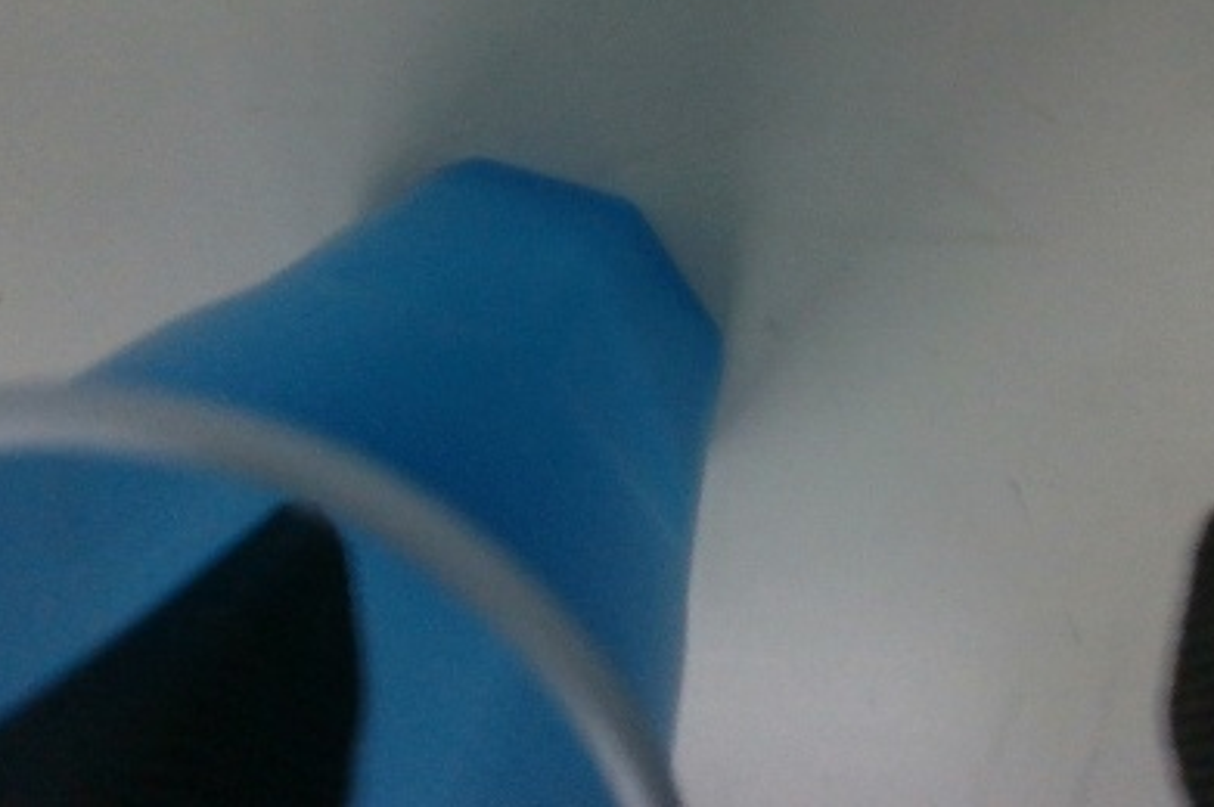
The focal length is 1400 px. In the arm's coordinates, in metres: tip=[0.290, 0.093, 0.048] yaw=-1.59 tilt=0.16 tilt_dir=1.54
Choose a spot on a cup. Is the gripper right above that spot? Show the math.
Cup: at (442, 498)
Spot straight below the gripper: (800, 416)
Error right in the image ≈ -0.026 m
Error up in the image ≈ 0.011 m (measured parallel to the ground, though from here the point appears below the landing spot)
Image right, in the arm's axes = (cos(yaw), sin(yaw)) = (cos(-1.59), sin(-1.59)) = (-0.019, -1.000)
Image up, in the arm's axes = (-sin(yaw), cos(yaw)) = (1.000, -0.019)
Move = error right × image right + error up × image up = -0.026 × (-0.019, -1.000) + 0.011 × (1.000, -0.019) = (0.011, 0.026) m
Goal = tip + move = (0.290, 0.093) + (0.011, 0.026) = (0.301, 0.119) m
Length of the move = √(0.011² + 0.026²) = 0.028 m
Lined up (within 0.02 m)? 0.028 ≥ 0.02, so no
